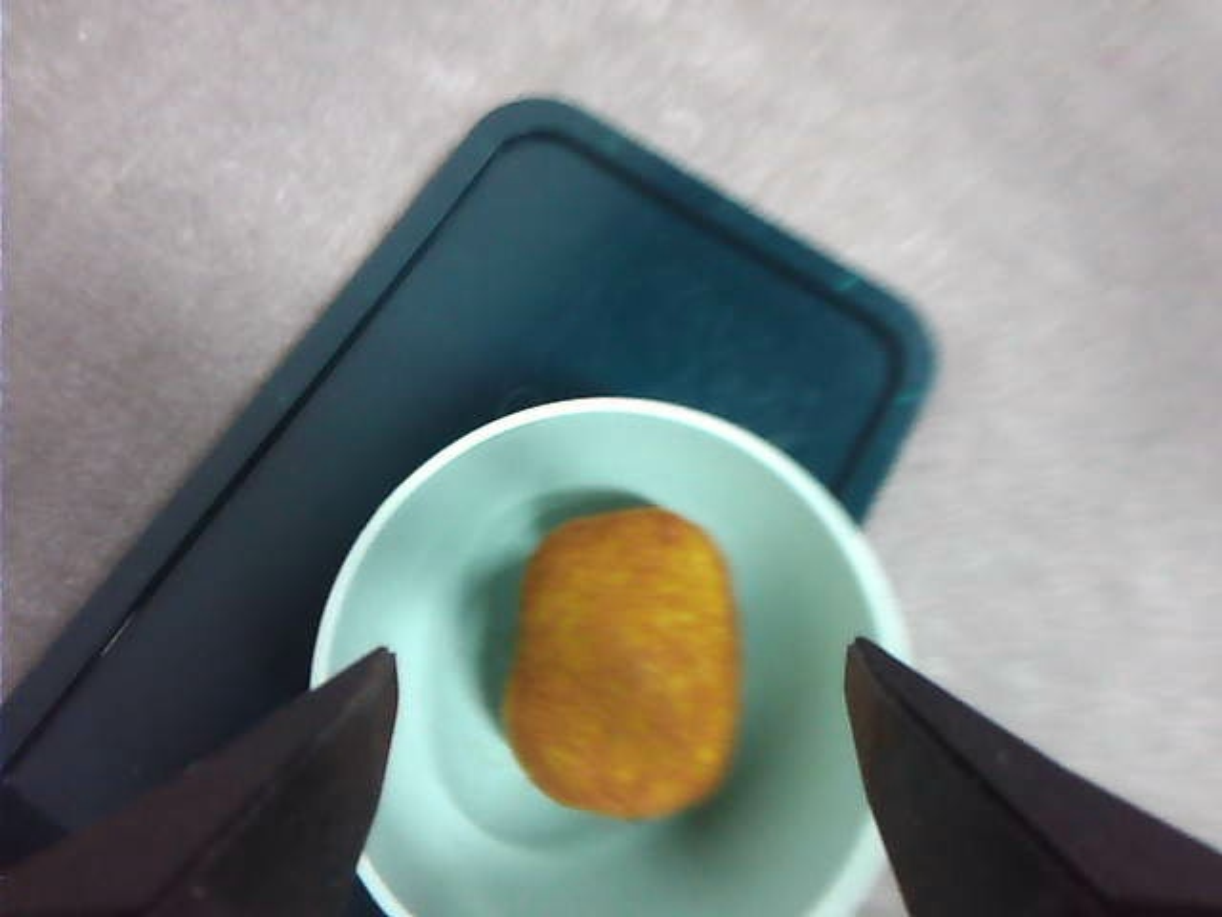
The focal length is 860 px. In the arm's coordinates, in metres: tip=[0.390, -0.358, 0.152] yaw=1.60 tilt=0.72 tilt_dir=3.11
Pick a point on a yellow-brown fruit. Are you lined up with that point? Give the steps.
Yellow-brown fruit: at (623, 660)
Where the gripper would land, going straight down: (615, 709)
Error right in the image ≈ 0.001 m
Error up in the image ≈ 0.010 m
Image right, in the arm's axes = (cos(yaw), sin(yaw)) = (cos(1.60), sin(1.60)) = (-0.029, 1.000)
Image up, in the arm's axes = (-sin(yaw), cos(yaw)) = (-1.000, -0.029)
Move = error right × image right + error up × image up = 0.001 × (-0.029, 1.000) + 0.010 × (-1.000, -0.029) = (-0.010, 0.001) m
New position = tip + move = (0.390, -0.358) + (-0.010, 0.001) = (0.380, -0.357) m
Length of the move = √((-0.010)² + 0.001²) = 0.010 m
Lined up (within 0.02 m)? 0.010 < 0.02, so yes
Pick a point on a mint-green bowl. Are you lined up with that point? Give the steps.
Mint-green bowl: at (413, 631)
Where the gripper would land, going straight down: (615, 709)
Error right in the image ≈ -0.048 m
Error up in the image ≈ 0.019 m
Image right, in the arm's axes = (cos(yaw), sin(yaw)) = (cos(1.60), sin(1.60)) = (-0.029, 1.000)
Image up, in the arm's axes = (-sin(yaw), cos(yaw)) = (-1.000, -0.029)
Move = error right × image right + error up × image up = -0.048 × (-0.029, 1.000) + 0.019 × (-1.000, -0.029) = (-0.018, -0.049) m
New position = tip + move = (0.390, -0.358) + (-0.018, -0.049) = (0.372, -0.407) m
Length of the move = √((-0.018)² + (-0.049)²) = 0.052 m
Lined up (within 0.02 m)? 0.052 ≥ 0.02, so no
